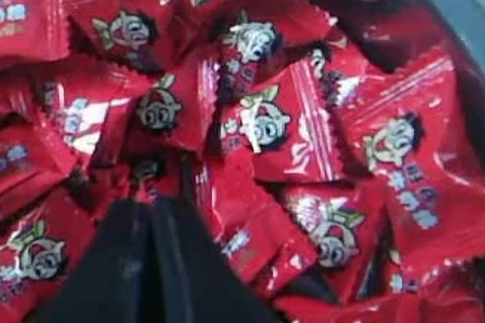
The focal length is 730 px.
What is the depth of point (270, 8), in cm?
19.1
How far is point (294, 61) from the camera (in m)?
0.190
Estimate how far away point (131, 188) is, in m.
0.188
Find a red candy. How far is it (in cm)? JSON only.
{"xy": [448, 217], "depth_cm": 15.4}
